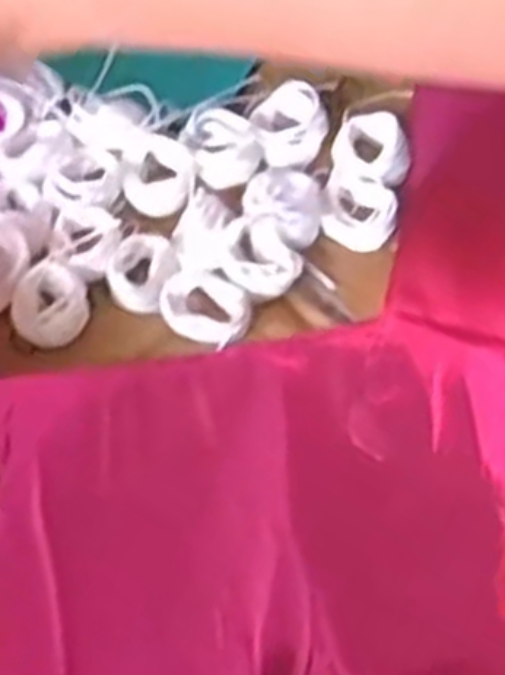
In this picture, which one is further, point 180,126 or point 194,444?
point 180,126

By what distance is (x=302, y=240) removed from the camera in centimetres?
39.6

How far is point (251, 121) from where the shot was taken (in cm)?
42.0

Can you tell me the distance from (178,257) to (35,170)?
6.6 cm

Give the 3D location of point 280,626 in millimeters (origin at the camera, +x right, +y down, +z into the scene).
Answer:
(9, 97, 356)

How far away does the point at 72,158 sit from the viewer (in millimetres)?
419

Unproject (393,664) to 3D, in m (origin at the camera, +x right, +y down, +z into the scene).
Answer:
(0.047, 0.110, 0.350)

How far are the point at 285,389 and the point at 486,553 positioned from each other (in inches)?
3.61

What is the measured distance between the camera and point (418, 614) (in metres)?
0.356

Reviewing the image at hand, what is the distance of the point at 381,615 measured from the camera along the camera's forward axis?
35.6 cm

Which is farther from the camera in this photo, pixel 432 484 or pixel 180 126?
pixel 180 126

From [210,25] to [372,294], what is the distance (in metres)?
0.118

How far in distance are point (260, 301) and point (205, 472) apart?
0.067 metres

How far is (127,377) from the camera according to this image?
1.273 feet

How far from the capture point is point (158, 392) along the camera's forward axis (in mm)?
386

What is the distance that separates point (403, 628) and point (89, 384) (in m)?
0.140

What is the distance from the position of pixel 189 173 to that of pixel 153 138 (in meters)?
0.020

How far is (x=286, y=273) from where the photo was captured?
392 mm

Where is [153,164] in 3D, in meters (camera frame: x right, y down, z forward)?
(-0.037, -0.065, 0.419)

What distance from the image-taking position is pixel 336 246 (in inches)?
15.84
